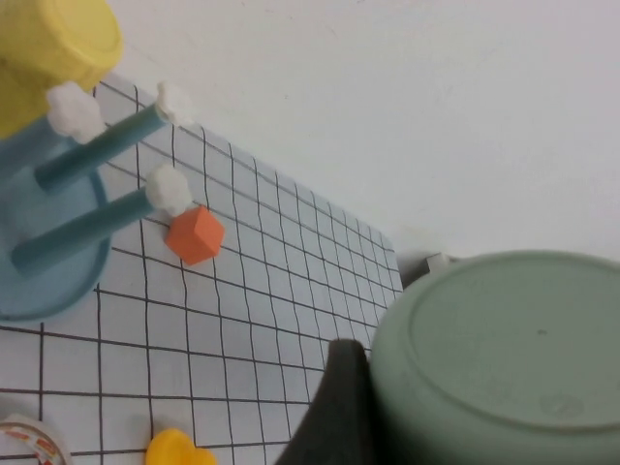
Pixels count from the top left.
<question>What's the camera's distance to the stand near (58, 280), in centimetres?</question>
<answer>36.2 cm</answer>
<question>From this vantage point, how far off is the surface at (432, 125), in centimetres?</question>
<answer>61.1 cm</answer>
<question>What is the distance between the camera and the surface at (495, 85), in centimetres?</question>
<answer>57.9 cm</answer>
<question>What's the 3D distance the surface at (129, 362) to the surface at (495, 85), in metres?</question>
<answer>0.424 m</answer>
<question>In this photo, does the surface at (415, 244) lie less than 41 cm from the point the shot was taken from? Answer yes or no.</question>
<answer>no</answer>
